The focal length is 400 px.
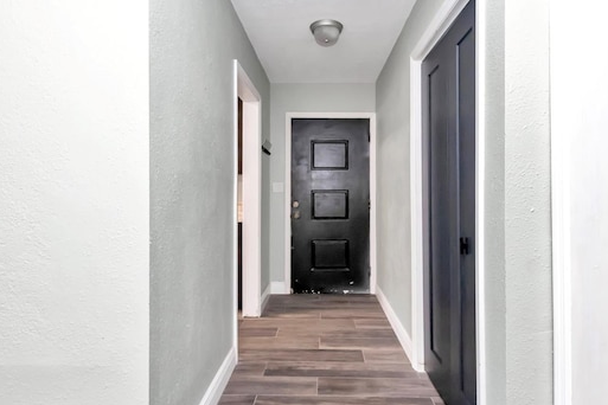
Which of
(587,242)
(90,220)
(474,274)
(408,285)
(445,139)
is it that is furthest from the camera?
(408,285)

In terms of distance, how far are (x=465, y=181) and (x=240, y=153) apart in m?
2.52

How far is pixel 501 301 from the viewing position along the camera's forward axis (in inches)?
49.3

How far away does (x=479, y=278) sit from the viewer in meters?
1.41

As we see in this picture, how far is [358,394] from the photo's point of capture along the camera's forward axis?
7.09ft

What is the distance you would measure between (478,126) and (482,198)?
26cm

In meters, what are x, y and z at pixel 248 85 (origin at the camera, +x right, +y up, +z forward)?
(-0.42, 0.89, 3.00)

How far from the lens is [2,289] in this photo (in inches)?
54.1

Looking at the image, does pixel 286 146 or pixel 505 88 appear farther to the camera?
pixel 286 146

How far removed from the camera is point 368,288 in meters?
4.28

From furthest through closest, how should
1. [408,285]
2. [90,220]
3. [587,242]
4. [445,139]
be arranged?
[408,285]
[445,139]
[90,220]
[587,242]

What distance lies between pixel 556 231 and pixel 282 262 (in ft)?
11.0

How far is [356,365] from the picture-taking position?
2507mm

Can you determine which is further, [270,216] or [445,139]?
[270,216]

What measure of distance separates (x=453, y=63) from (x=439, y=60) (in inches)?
9.3

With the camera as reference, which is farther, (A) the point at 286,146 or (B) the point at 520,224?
(A) the point at 286,146

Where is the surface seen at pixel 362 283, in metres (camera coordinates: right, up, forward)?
(0.63, -0.87, 4.27)

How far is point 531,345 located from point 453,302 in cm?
68

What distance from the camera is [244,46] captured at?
111 inches

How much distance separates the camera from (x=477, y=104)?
1.40 metres

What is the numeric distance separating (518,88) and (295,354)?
2.17 meters

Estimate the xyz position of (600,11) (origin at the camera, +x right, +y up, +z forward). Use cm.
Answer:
(87, 56, 110)

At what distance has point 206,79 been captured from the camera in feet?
6.36
